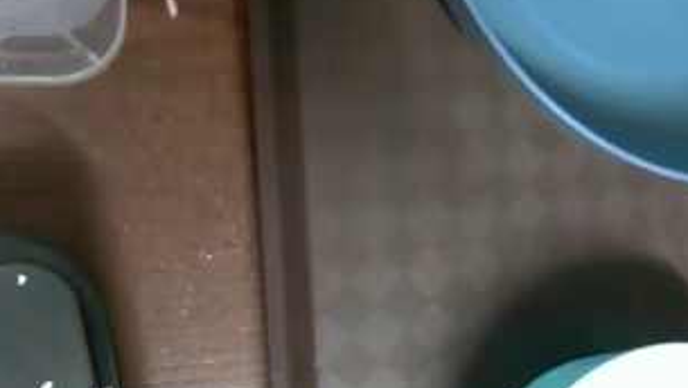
Measured from the camera, the spot at pixel column 116, row 224 is 0.22 meters away.
The depth of the spot at pixel column 438, row 120 is 0.24 meters.
A string stretched from the spot at pixel column 298, row 251 to the spot at pixel column 37, row 274 would measure 0.07 meters.
The estimated depth of the spot at pixel column 183, row 113 from the camera is 0.22 meters.
